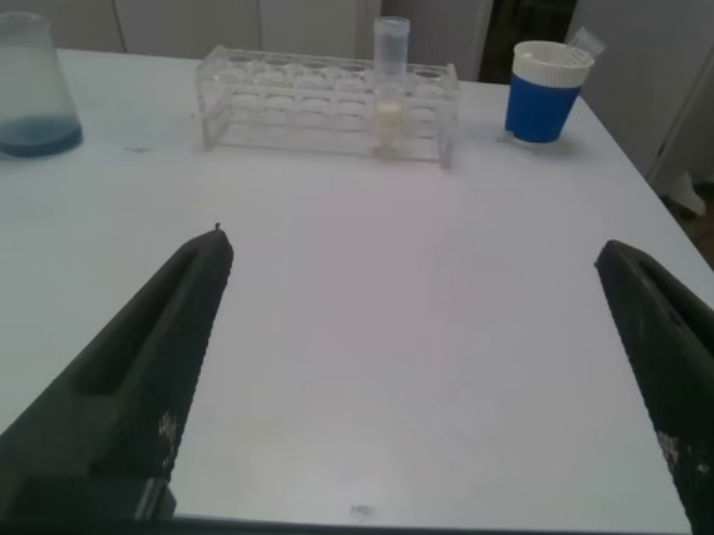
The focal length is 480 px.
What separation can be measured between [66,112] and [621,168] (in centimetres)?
53.8

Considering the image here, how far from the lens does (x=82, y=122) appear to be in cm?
50.4

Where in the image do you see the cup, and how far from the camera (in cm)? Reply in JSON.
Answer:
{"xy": [549, 92], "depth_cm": 46.2}

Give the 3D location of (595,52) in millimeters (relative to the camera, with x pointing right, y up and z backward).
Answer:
(233, 210, -462)

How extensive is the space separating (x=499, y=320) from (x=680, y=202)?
171.7 centimetres

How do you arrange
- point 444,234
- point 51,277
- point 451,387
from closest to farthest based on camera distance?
point 451,387
point 51,277
point 444,234

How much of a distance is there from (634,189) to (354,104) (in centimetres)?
28.2

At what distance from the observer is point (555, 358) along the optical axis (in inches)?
11.52

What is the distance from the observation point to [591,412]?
26.4 cm

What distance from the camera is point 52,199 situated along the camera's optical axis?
0.398 m

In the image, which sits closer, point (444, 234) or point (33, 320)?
point (33, 320)

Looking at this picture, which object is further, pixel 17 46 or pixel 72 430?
pixel 17 46

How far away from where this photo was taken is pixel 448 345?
298 mm

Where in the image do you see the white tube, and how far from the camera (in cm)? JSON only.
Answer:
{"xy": [390, 86], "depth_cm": 44.8}

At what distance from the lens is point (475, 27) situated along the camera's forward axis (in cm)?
113.1

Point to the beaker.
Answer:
(9,85)

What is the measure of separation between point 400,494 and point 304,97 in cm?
37.1

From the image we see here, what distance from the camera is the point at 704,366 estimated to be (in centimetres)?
7.6

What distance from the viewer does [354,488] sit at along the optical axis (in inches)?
8.98

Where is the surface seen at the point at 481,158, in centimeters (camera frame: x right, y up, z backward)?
(12.6, 11.0, -48.4)
